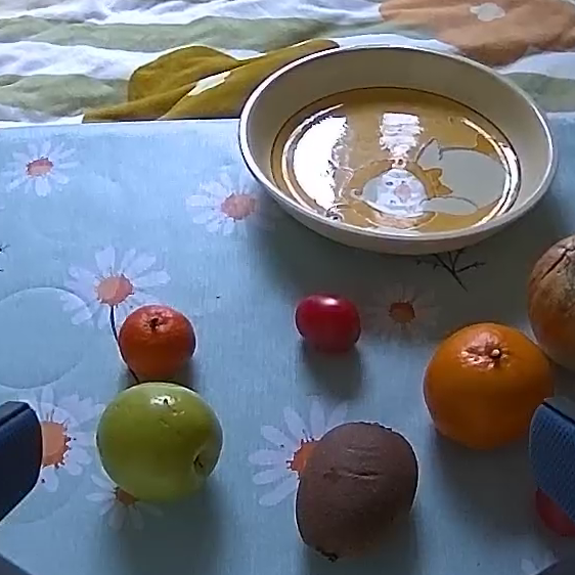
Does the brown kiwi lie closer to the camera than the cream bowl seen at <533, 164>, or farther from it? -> Closer.
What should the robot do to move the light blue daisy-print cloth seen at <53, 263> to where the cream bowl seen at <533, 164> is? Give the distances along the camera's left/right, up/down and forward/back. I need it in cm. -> 29.5 cm to the right; 6.2 cm up; 2.4 cm forward.
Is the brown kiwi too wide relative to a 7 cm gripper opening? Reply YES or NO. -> NO.
